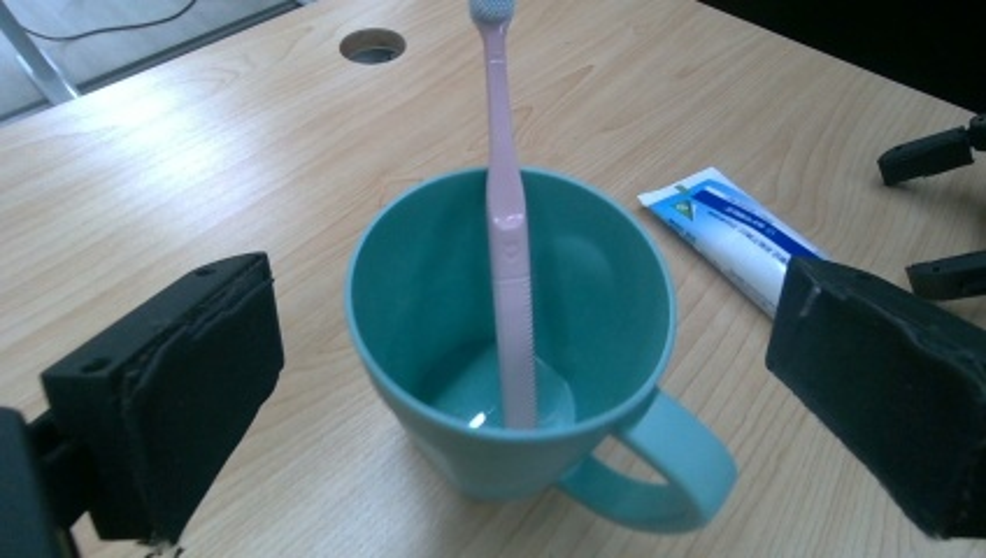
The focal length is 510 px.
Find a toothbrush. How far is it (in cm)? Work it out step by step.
Location: (512, 359)
Endpoints: (486, 214), (523, 212)
Span in the image = sqrt((523 - 486)^2 + (214 - 212)^2) = 37 px
Physical span ≈ 1.1 cm
Distance = focal length * physical span / span in the image = 510 * 1.1 / 37 = 15.2 cm
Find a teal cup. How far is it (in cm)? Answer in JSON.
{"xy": [419, 296], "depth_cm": 18.2}
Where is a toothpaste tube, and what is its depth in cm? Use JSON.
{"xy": [717, 217], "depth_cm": 26.5}
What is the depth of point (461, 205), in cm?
16.6
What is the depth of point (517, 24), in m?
0.399
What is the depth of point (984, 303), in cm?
26.2
